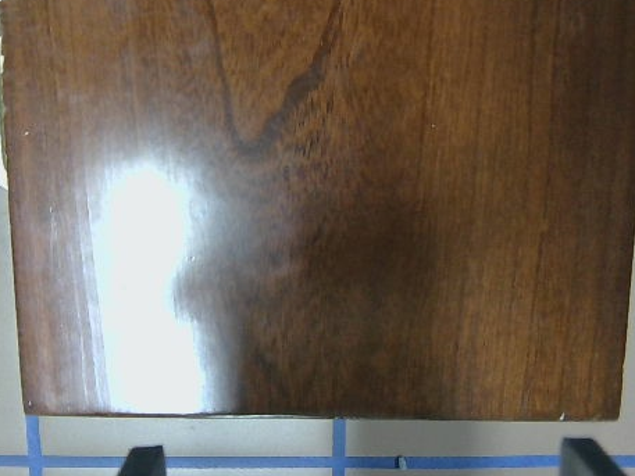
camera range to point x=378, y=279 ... 273 millimetres
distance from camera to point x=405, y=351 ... 278 millimetres
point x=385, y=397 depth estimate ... 281 millimetres
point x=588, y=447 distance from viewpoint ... 138 millimetres
